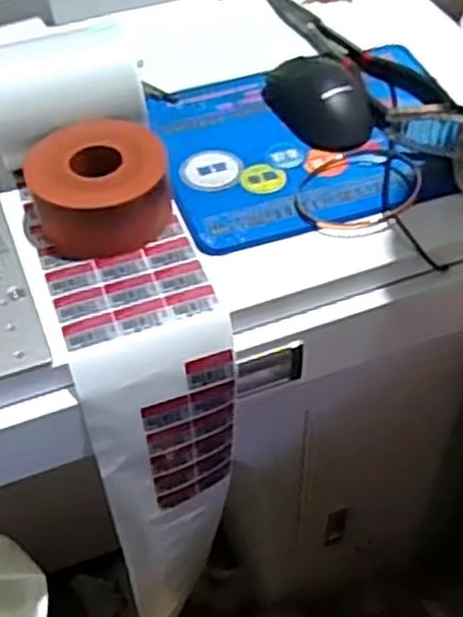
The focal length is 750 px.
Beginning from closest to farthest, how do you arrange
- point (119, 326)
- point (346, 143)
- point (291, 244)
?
point (119, 326), point (291, 244), point (346, 143)

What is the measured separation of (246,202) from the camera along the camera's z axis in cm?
58.3

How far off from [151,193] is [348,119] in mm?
179

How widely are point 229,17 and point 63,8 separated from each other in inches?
6.18

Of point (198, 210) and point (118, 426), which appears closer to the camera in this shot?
point (118, 426)

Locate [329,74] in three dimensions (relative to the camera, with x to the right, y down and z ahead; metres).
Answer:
(0.077, -0.180, 0.627)

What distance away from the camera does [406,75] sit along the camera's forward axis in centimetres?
68.3

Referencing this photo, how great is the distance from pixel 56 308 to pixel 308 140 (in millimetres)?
252

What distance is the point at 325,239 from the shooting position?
0.55 meters

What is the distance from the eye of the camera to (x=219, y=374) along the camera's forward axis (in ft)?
1.72

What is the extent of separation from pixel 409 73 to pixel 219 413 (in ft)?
1.13

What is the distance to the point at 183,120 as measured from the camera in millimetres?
655

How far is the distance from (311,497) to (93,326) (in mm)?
336

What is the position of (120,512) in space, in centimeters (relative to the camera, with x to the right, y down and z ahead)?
(-8.7, 16.0, 57.2)

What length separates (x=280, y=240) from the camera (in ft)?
1.82

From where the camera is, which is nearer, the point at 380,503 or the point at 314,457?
the point at 314,457

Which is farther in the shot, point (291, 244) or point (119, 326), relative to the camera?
point (291, 244)

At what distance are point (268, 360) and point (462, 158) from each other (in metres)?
0.21

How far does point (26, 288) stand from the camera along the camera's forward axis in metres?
0.52

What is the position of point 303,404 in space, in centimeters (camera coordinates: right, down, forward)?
(6.0, 8.0, 61.5)

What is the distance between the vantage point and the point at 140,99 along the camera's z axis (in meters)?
0.60

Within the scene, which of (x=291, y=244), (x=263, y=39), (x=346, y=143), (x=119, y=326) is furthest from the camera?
(x=263, y=39)

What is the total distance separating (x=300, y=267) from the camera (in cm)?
53.6
